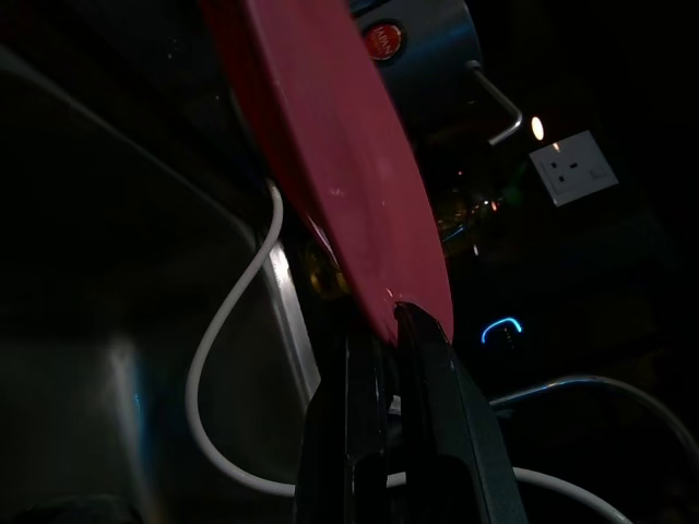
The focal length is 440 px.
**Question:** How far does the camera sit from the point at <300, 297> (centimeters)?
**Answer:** 50.2 cm

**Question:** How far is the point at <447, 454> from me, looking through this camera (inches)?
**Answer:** 2.6 in

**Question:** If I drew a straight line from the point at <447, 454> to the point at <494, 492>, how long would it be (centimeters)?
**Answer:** 0.8 cm

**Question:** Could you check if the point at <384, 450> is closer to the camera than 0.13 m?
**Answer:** Yep

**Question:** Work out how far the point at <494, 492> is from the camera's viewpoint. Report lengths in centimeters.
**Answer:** 6.3 cm

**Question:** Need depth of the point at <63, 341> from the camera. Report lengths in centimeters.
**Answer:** 41.6 cm

